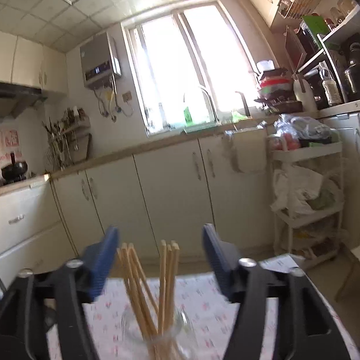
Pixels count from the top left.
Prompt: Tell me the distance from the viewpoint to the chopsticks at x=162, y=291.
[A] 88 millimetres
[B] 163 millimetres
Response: B

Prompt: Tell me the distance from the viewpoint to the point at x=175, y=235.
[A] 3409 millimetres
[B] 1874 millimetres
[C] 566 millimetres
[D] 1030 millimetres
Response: D

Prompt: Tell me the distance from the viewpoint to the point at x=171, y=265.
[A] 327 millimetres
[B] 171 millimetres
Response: B

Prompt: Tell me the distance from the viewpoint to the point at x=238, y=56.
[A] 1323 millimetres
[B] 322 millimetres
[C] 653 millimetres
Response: A

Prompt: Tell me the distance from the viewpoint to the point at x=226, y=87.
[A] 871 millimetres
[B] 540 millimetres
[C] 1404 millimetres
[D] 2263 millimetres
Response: C

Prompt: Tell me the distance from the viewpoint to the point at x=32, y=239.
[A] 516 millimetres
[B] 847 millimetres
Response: B

